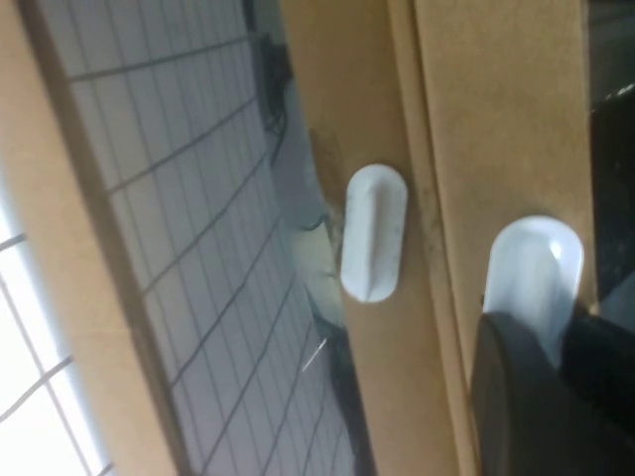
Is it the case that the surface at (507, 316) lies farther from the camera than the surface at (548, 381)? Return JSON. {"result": true}
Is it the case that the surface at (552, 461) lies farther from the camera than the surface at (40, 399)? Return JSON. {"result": false}
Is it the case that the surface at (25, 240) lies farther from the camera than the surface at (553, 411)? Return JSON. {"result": true}
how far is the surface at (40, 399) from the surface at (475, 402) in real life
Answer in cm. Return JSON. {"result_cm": 16.5}
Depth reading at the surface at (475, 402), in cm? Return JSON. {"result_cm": 11.4}
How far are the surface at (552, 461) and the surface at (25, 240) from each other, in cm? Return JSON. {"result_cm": 19.5}
